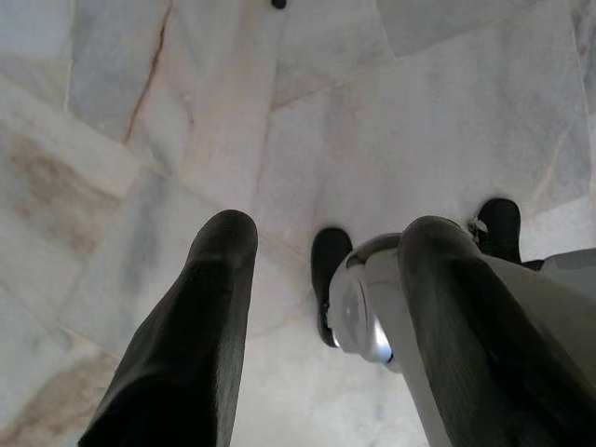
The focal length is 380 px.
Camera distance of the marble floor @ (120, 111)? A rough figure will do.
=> 0.61 meters
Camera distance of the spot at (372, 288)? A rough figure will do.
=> 0.24 meters
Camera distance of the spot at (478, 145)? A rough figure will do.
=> 0.63 meters
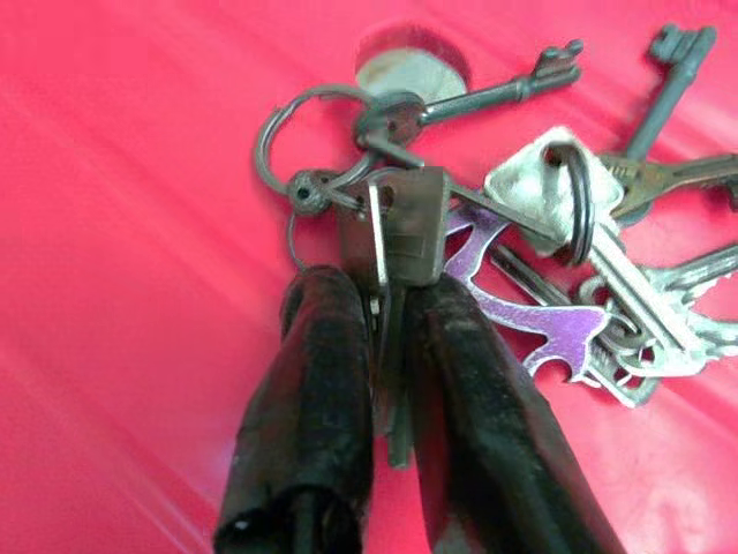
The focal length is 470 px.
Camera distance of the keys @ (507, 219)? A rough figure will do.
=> 0.10 meters
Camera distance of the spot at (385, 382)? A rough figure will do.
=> 0.09 meters
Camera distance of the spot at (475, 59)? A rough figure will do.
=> 0.13 meters
